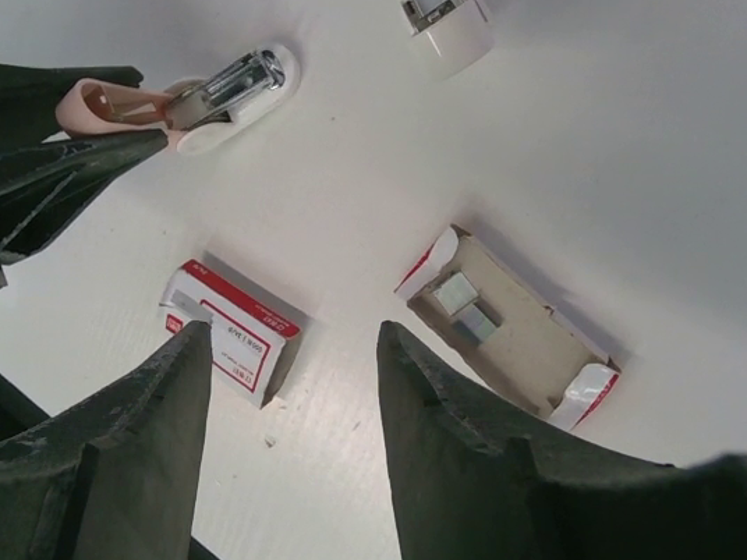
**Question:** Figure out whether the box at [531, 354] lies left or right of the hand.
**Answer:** In this image, the box at [531, 354] sits on the gripper's right.

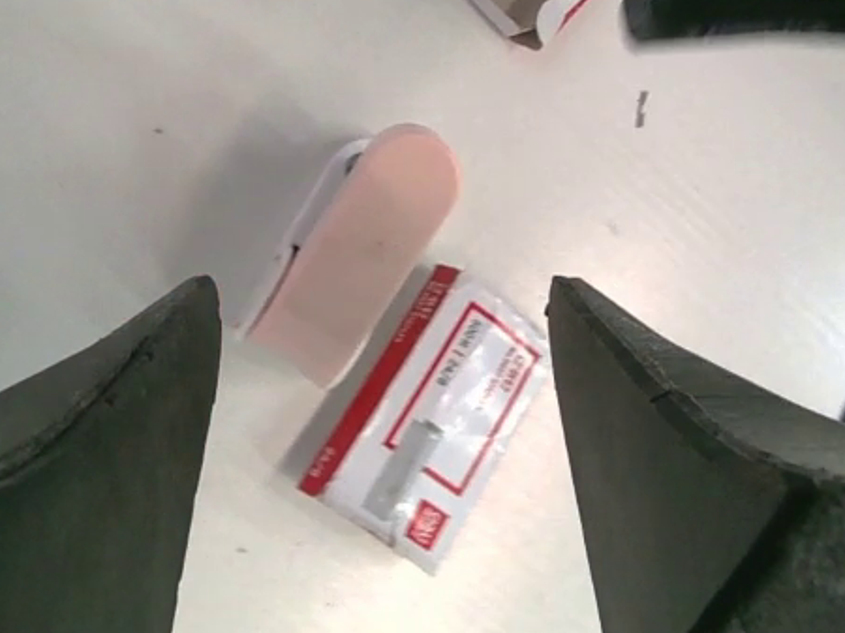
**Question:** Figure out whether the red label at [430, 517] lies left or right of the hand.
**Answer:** In this image, the red label at [430, 517] sits on the gripper's right.

